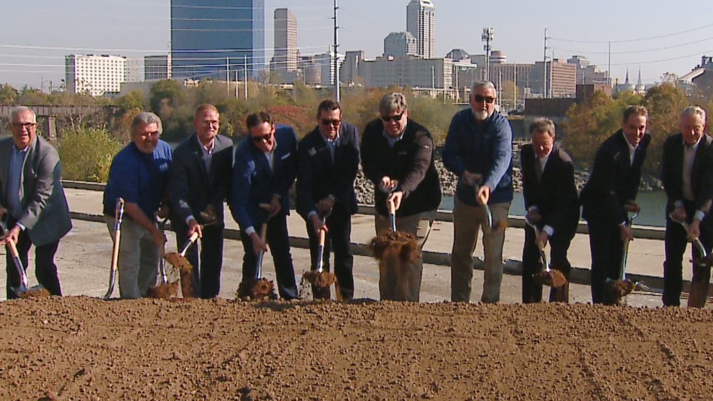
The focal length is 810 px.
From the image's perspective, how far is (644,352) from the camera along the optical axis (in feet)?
13.3

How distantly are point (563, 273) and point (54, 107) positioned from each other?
5829 centimetres

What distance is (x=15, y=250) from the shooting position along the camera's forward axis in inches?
238

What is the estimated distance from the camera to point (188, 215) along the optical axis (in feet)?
20.2

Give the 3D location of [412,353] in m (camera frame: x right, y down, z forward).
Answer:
(0.29, 0.79, 4.16)

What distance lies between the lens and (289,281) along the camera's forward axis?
6.56 metres

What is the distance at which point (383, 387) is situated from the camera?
3.83 metres

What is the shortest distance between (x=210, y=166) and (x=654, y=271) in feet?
17.8

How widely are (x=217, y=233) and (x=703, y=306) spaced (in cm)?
380

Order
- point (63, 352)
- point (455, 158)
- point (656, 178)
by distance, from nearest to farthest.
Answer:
1. point (63, 352)
2. point (455, 158)
3. point (656, 178)

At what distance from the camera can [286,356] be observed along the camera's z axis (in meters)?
4.18

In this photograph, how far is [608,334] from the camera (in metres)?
4.31

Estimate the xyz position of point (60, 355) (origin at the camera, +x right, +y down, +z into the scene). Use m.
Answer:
(-1.57, 0.82, 4.39)

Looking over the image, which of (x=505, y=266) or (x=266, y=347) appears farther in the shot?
(x=505, y=266)

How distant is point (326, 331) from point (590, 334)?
1.45 meters

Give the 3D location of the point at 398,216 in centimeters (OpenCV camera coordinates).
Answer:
(33, 12, 633)

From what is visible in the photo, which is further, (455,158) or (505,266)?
(505,266)

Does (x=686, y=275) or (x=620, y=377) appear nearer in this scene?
(x=620, y=377)

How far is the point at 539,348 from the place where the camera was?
4.15 meters

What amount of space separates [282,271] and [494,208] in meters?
1.75

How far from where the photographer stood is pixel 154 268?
6623 millimetres

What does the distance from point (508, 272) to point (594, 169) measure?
358 centimetres

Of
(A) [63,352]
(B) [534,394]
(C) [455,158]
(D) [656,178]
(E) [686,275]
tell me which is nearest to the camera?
(B) [534,394]
